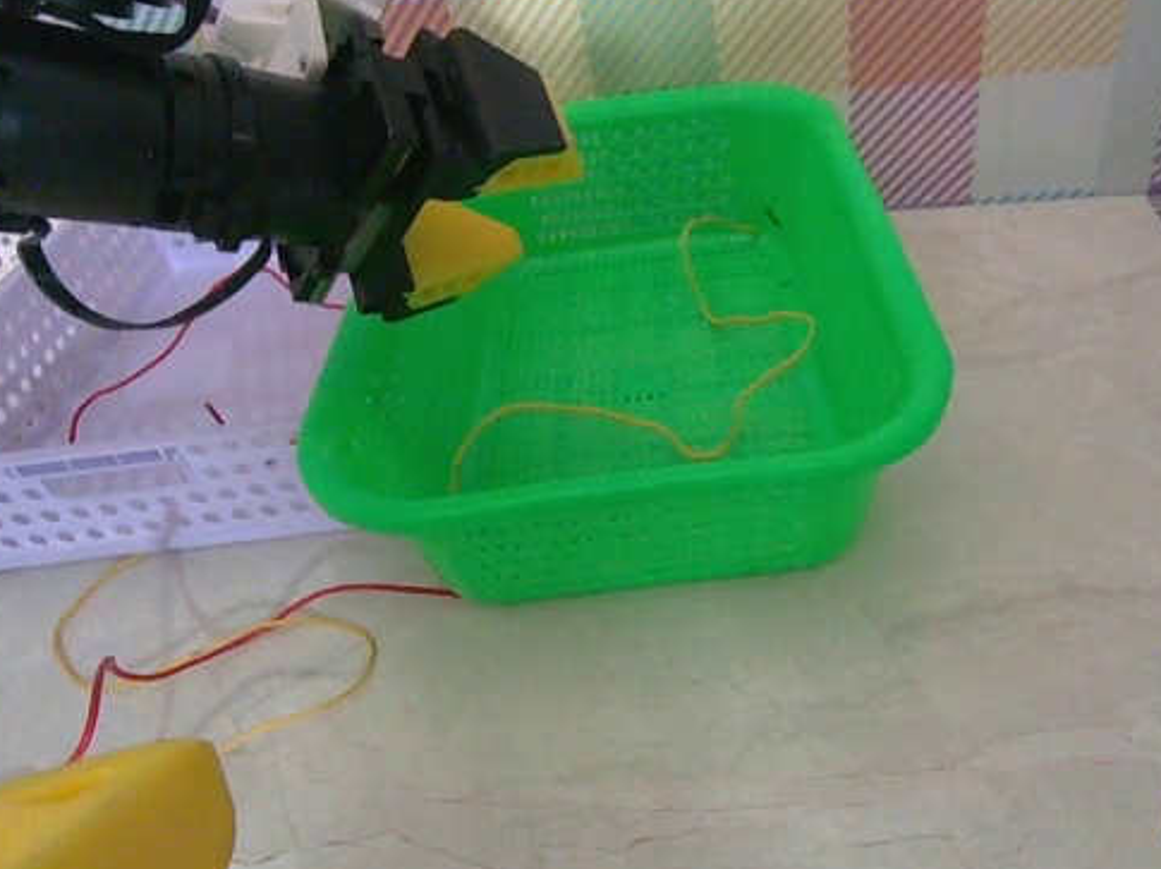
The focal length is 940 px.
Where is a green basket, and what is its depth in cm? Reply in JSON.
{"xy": [573, 503], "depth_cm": 33.8}
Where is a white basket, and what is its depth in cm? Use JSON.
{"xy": [156, 475], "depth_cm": 43.2}
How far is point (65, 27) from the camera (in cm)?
25.9
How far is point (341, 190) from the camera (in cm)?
31.8
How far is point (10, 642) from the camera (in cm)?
44.6
